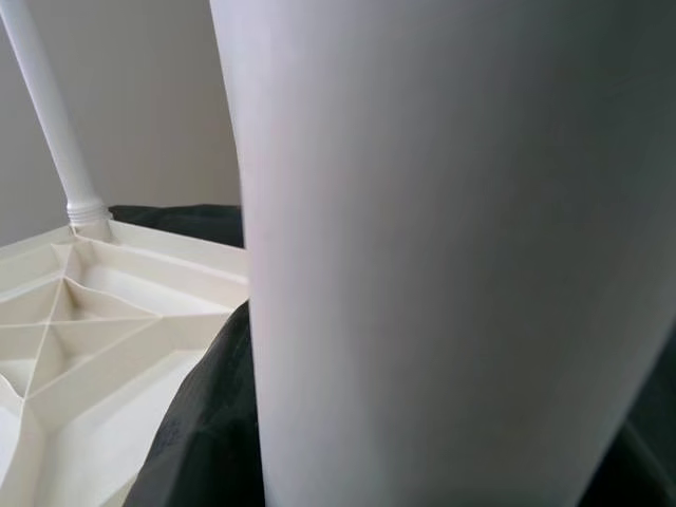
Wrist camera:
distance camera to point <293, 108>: 2.0 inches
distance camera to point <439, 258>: 2.0 inches
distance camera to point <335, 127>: 1.9 inches
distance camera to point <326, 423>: 2.4 inches
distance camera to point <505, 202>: 1.8 inches
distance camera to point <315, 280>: 2.2 inches
